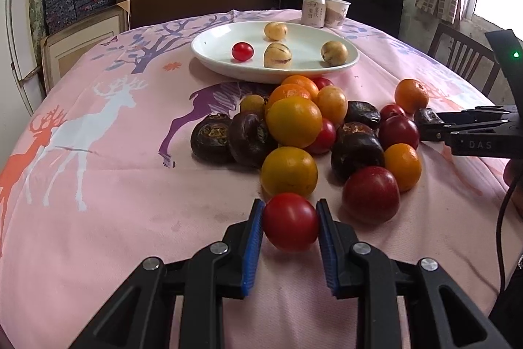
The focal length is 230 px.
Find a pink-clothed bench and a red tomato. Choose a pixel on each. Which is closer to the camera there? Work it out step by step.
Pink-clothed bench: pixel (109, 202), depth ≈ 12.5 cm
Red tomato: pixel (290, 222), depth ≈ 10.4 cm
Comparison: 10.4 < 12.5
Closer: red tomato
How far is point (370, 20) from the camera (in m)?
1.322
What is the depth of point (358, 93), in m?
0.278
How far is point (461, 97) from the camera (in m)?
0.335
